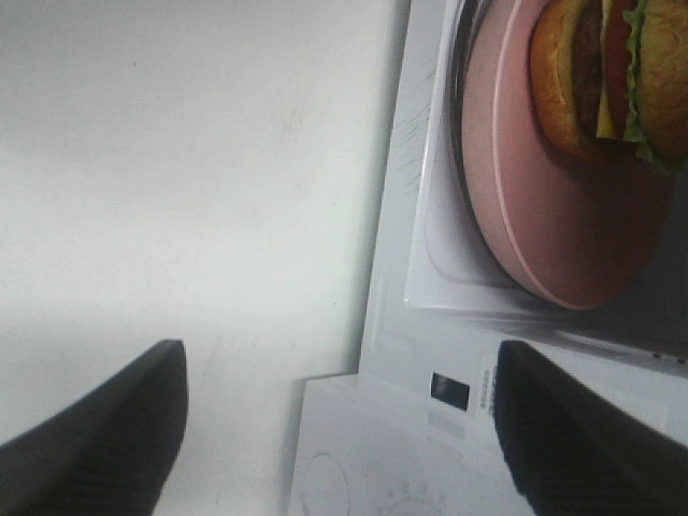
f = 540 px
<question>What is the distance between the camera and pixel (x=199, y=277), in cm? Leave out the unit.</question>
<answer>25.5</answer>
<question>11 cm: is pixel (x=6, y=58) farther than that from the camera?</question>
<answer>yep</answer>
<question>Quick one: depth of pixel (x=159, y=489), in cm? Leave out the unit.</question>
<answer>10.4</answer>
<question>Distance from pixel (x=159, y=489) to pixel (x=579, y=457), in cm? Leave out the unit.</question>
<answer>7.6</answer>
